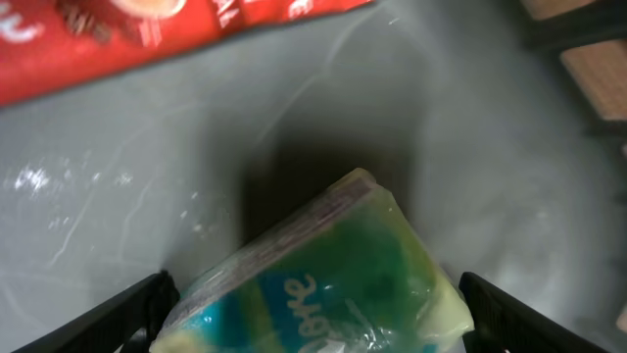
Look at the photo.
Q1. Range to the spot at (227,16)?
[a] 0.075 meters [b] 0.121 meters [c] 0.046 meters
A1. a

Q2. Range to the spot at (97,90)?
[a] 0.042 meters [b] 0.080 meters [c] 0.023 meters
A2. b

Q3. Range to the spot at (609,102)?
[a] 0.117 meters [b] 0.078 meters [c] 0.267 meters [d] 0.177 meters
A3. b

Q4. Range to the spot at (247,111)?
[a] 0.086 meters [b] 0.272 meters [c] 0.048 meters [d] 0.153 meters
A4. a

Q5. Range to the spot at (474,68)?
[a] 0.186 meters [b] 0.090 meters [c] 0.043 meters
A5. b

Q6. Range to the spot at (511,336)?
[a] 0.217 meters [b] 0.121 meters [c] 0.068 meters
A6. c

